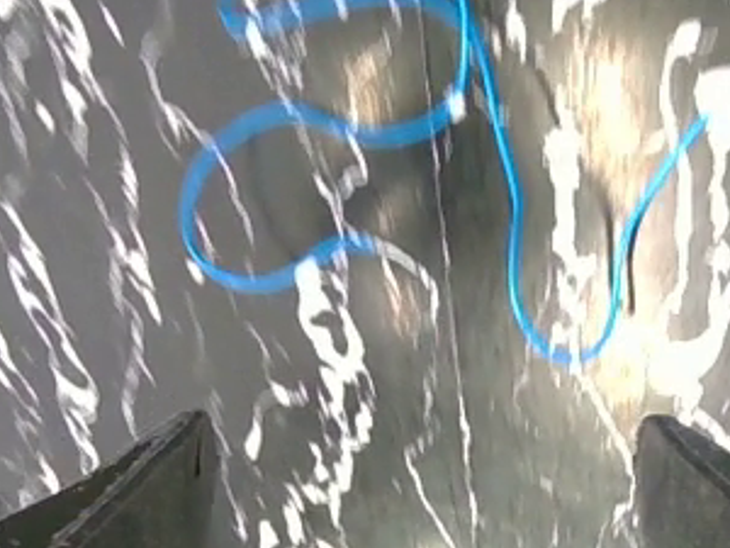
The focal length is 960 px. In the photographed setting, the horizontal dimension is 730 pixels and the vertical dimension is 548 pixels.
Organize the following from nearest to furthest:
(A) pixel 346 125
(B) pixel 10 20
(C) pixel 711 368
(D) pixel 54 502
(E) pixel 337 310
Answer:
1. (D) pixel 54 502
2. (C) pixel 711 368
3. (A) pixel 346 125
4. (E) pixel 337 310
5. (B) pixel 10 20

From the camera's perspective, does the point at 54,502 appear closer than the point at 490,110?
Yes

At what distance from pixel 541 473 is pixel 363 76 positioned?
0.463 feet

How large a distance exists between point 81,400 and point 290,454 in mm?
122

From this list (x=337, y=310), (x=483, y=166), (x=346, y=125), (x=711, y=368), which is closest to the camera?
(x=711, y=368)

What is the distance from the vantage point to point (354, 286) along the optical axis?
33.1 centimetres

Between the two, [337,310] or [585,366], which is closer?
[585,366]

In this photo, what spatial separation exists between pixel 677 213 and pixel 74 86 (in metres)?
0.238

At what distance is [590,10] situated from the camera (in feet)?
0.832

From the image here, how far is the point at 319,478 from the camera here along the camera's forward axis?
0.373 meters

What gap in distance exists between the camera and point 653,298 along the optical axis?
26.9 centimetres

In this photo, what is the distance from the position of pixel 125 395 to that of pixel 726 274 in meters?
0.272

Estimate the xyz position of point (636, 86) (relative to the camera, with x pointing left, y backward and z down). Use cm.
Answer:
(-7.3, -25.3, -5.0)

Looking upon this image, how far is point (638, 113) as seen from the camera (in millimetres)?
255

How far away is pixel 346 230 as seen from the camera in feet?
1.068

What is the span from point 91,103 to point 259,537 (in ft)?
0.621

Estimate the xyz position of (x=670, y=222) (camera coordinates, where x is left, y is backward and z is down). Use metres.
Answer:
(-0.085, -0.259, -0.014)

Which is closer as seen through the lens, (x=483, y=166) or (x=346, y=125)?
(x=483, y=166)

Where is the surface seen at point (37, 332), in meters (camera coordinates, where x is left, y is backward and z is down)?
(0.149, -0.447, 0.027)

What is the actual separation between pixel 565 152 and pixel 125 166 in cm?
18.3

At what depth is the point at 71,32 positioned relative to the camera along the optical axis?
1.212 feet

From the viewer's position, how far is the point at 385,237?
12.47 inches

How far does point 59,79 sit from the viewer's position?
15.01 inches
